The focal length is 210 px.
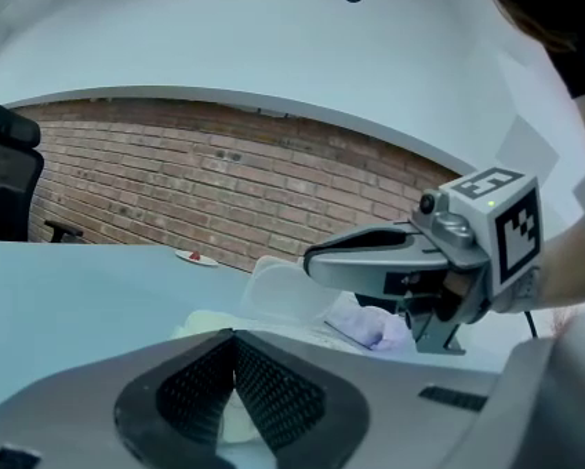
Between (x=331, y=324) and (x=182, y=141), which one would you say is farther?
(x=182, y=141)

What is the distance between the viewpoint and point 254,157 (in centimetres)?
81.5

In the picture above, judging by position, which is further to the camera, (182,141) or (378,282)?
(182,141)

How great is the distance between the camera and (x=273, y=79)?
0.71 m

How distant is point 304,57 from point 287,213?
0.67m

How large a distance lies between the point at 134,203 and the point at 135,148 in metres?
0.28

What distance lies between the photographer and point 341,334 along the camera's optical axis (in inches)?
15.75

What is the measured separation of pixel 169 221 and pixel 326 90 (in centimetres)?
83.3

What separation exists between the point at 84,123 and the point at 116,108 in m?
0.25

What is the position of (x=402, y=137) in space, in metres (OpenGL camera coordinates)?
(0.455, 0.376, -0.788)

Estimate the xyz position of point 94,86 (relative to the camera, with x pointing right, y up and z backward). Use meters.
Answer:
(-0.972, 0.797, -0.609)

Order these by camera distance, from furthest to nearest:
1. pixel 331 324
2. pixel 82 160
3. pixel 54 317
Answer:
pixel 82 160 > pixel 331 324 > pixel 54 317

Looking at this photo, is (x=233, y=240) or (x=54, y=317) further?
(x=233, y=240)

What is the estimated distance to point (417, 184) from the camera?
35.51 inches

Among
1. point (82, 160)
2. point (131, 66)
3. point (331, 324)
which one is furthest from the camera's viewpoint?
point (82, 160)

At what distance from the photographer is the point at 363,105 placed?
746mm

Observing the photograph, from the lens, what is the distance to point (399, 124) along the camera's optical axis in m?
0.76

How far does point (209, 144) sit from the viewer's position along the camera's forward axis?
79.4 centimetres

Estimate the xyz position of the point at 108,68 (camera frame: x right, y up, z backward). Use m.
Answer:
(-0.906, 0.905, -0.621)

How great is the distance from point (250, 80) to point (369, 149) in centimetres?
56.9

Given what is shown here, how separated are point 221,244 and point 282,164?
0.41 meters

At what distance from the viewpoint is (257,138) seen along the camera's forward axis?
0.82 meters

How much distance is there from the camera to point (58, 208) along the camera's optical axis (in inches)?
26.57
